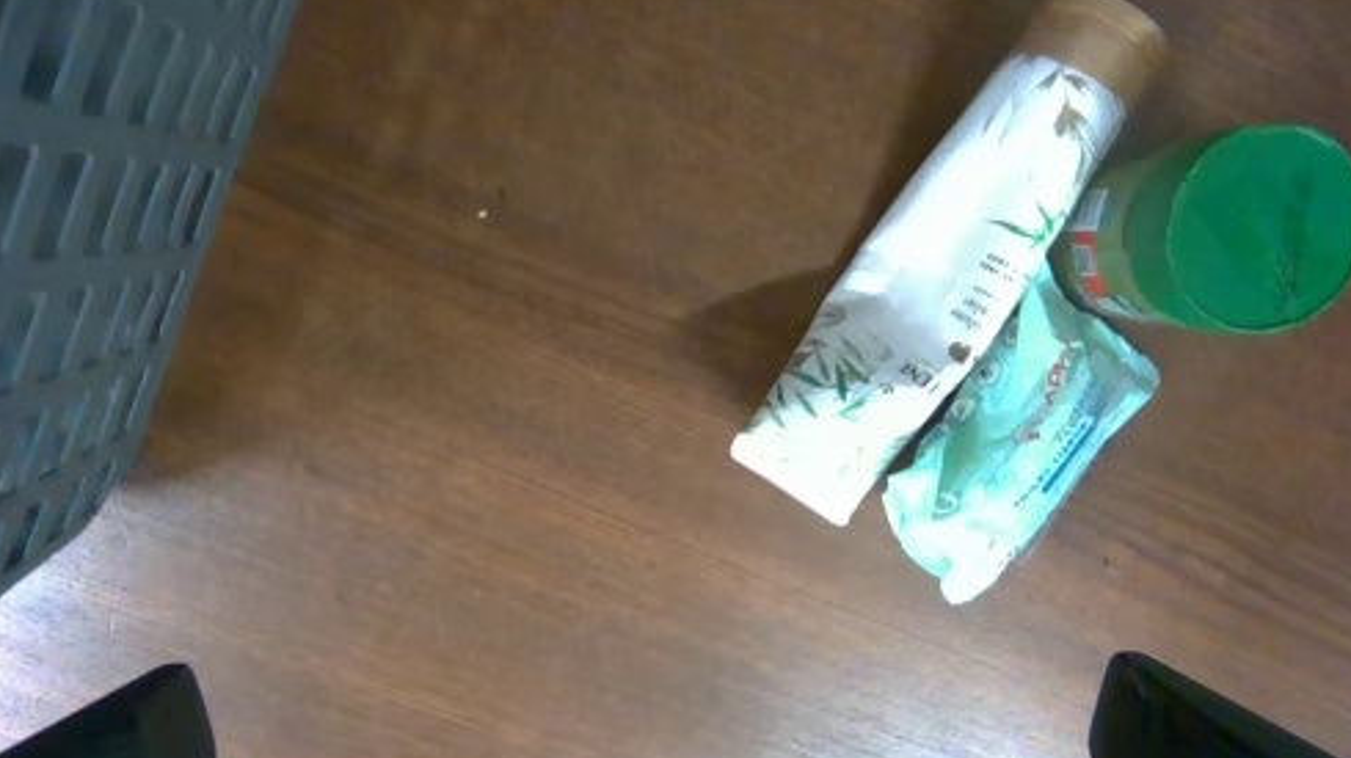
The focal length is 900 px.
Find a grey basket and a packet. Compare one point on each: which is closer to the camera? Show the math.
Grey basket: pixel (28, 42), depth ≈ 17.7 cm
Packet: pixel (1062, 381), depth ≈ 32.4 cm
Compare the depths: 17.7 < 32.4
Closer to the camera: grey basket
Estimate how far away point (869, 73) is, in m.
0.35
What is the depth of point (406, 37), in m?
0.34
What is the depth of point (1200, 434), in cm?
37.5
